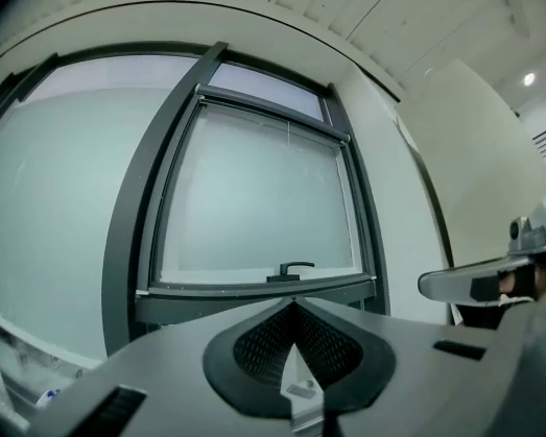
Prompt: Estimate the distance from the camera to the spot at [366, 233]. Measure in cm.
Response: 64

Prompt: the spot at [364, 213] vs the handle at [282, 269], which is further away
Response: spot at [364, 213]

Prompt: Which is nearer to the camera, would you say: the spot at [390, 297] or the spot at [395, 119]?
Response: spot at [390, 297]

